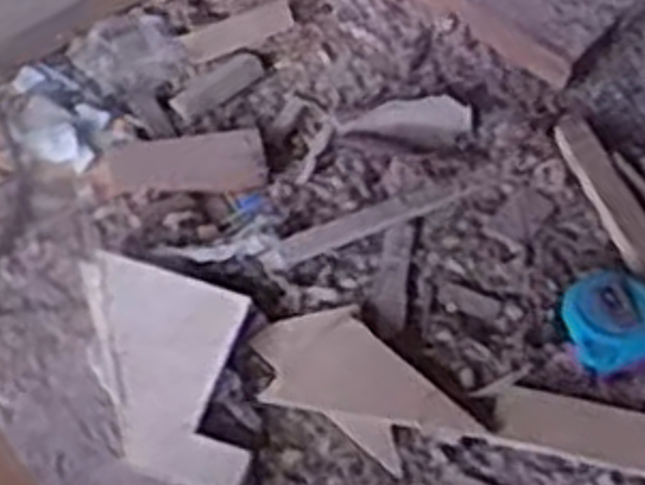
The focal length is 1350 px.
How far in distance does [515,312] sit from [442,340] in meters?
0.053

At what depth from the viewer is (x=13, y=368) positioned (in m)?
0.867

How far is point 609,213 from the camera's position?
0.953m

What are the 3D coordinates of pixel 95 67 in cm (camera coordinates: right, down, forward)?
(-17.5, -13.4, 101.9)

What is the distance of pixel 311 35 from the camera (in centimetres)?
106.2

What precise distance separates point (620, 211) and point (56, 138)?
15.87 inches

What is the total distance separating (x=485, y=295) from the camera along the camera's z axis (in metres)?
0.919

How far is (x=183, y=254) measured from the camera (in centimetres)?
91.6

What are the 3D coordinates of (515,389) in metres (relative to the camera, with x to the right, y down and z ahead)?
(0.120, 0.090, 0.869)

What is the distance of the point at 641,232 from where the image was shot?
3.086 ft

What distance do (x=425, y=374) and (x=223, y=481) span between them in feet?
0.471

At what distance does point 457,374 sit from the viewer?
87.8 cm

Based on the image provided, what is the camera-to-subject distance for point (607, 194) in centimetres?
95.9

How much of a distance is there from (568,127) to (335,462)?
31.5cm

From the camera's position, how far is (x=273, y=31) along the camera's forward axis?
41.65 inches

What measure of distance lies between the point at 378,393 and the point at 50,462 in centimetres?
20.7

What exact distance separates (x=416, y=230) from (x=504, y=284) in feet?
0.232

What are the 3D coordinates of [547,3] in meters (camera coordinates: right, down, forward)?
(0.174, -0.186, 1.052)
